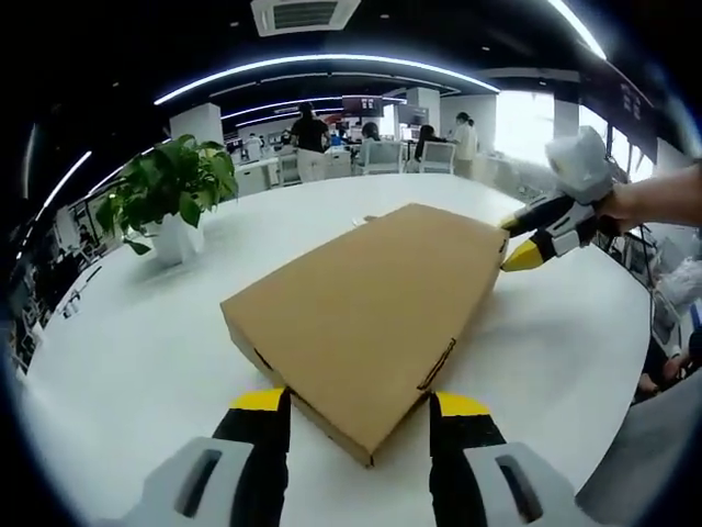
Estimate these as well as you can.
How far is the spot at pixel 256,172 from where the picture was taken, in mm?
2495mm

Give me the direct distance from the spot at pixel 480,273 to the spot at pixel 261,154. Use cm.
549.5cm

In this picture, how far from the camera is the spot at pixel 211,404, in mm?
175mm

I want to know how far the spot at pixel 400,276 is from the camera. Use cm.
16.4cm

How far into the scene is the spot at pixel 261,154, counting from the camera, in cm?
417.8cm

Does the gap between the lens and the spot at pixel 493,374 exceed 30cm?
no

